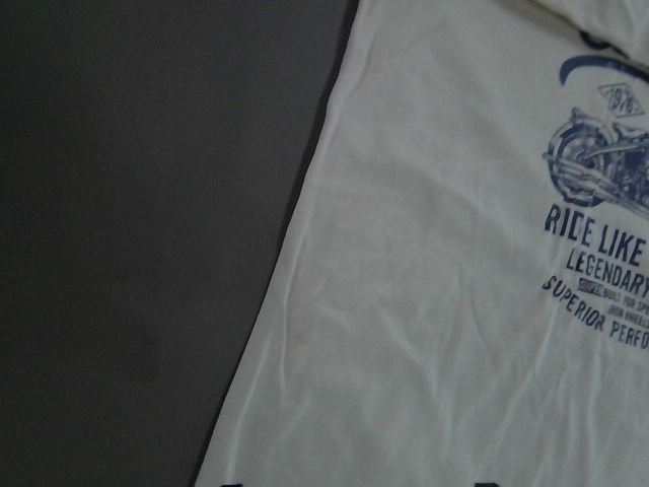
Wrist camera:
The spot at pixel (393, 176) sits 9.2 in from the camera.
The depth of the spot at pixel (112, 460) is 7.7 in.
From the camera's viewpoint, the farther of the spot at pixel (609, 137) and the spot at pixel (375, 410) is the spot at pixel (609, 137).
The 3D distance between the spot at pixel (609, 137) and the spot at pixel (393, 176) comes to 5.6 in.
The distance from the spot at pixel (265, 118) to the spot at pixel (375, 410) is 5.8 in.
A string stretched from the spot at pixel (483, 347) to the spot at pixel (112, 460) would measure 7.2 in.
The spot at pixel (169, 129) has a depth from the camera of 7.9 in.
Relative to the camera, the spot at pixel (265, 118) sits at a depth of 8.4 in.
